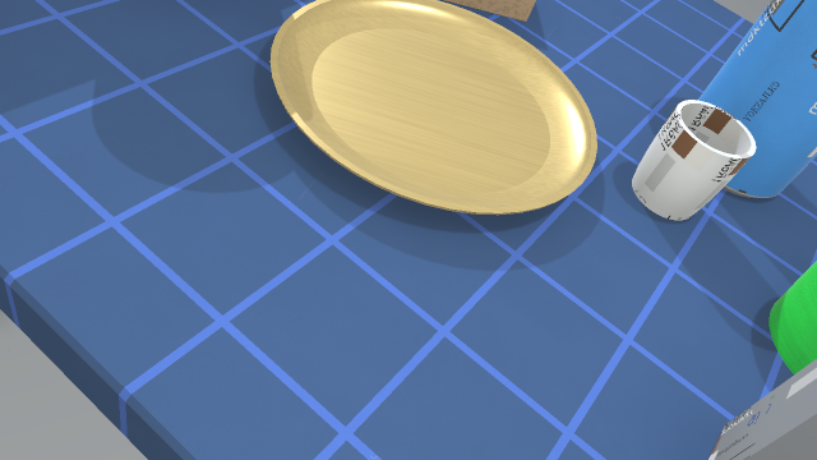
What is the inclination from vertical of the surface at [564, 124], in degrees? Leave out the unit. 68
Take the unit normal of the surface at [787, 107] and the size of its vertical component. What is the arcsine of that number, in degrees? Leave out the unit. 0
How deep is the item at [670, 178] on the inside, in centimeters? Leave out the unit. 4
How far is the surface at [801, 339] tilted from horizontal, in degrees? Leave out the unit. 86
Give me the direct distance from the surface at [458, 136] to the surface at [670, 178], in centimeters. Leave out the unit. 10
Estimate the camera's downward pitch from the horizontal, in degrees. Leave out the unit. 45
